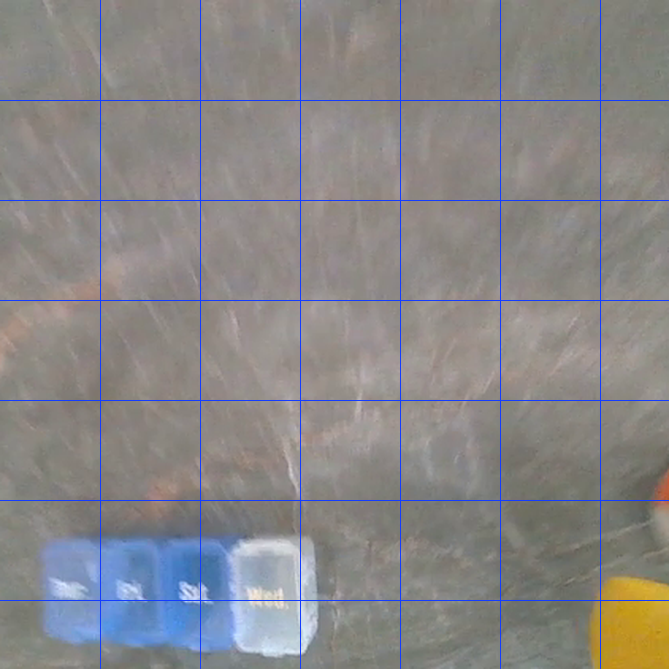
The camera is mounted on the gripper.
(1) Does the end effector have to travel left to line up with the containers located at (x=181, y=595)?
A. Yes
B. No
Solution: A.
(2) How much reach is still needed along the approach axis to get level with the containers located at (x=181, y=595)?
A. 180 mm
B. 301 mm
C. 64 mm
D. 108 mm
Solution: D.
